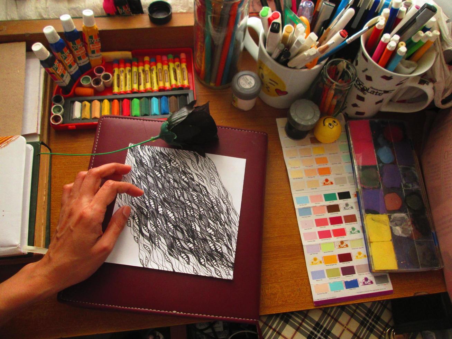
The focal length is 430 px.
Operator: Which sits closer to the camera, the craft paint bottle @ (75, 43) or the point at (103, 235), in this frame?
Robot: the point at (103, 235)
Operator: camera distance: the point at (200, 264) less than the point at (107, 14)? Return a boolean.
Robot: true
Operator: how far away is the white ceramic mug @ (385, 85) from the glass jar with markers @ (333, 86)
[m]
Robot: 0.069 m
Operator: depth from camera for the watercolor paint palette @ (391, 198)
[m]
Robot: 0.628 m
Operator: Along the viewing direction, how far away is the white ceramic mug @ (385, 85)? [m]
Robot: 0.588 m
